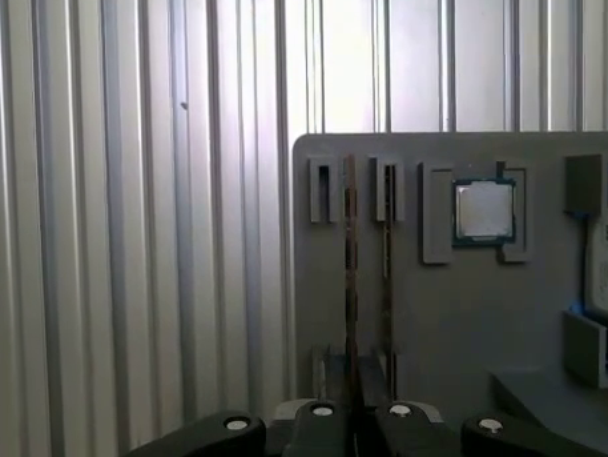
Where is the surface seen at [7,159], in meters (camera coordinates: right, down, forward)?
(-0.172, -0.040, 0.305)

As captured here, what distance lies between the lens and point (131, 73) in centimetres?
30.3

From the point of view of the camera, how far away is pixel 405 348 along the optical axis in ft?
1.02

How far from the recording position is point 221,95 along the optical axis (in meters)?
0.30

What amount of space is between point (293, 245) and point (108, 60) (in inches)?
6.00

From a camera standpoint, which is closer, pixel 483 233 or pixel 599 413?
pixel 483 233

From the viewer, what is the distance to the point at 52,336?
314 mm

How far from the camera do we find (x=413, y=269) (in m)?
0.31

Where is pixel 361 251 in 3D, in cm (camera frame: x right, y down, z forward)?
(3.3, 1.3, 30.5)

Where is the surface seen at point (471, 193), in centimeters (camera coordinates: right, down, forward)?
(9.4, -1.9, 29.2)

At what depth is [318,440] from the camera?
104mm

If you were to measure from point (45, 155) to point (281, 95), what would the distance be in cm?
14.1

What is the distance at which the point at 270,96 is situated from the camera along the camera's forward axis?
305 millimetres

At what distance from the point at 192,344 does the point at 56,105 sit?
0.525 ft

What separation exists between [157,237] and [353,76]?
148mm

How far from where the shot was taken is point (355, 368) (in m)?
0.15

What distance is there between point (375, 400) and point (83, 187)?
24.1 cm

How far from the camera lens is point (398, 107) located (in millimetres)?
306
